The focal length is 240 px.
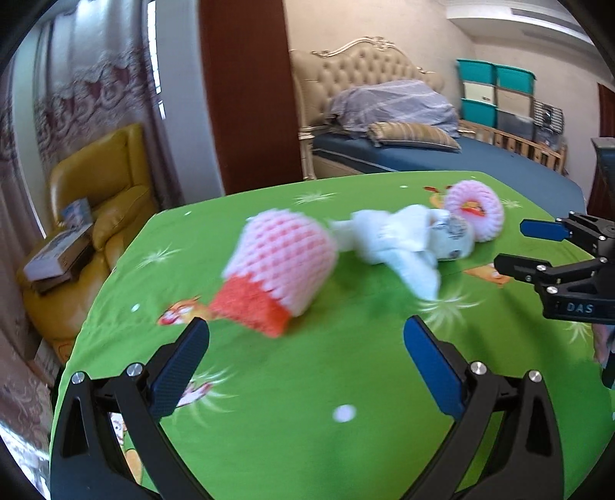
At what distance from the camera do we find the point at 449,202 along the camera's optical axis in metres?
0.241

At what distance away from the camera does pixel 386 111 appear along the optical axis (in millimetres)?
1433

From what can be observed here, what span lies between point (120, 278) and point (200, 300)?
16.4cm

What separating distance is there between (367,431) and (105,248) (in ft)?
3.406

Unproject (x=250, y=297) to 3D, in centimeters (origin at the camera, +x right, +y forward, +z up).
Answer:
(-3.6, 14.2, -2.8)

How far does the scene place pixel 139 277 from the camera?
10.09 inches

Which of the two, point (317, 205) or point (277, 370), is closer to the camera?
point (277, 370)

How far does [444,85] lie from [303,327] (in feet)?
11.010

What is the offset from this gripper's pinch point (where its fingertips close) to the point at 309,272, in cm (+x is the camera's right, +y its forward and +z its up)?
(0.2, 2.7, 2.2)

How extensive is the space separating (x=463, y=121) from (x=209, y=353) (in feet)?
12.677

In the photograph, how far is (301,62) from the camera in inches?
55.61

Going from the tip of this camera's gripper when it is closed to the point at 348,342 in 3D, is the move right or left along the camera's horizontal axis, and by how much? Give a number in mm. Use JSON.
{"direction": "right", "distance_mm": 30}

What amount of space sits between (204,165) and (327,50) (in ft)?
4.858

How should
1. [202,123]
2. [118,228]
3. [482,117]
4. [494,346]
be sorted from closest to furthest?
[494,346] → [118,228] → [202,123] → [482,117]

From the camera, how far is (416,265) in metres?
0.176

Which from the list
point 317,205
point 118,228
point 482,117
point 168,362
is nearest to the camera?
point 168,362

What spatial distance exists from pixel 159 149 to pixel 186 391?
1666mm

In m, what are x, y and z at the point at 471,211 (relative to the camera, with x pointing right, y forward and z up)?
(0.194, 0.230, 0.049)

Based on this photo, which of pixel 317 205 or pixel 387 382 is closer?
pixel 387 382

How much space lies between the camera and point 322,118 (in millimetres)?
1718

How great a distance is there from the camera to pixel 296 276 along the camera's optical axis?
0.152m

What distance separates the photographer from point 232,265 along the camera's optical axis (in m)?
0.154

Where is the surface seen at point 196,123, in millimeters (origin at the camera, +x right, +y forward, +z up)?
(-648, 1121, 752)

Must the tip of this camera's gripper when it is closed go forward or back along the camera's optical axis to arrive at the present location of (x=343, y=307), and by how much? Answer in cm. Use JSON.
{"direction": "forward", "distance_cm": 6.1}

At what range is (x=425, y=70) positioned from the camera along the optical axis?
6.467ft

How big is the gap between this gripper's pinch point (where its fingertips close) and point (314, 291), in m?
0.036

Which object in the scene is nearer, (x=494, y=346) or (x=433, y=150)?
(x=494, y=346)
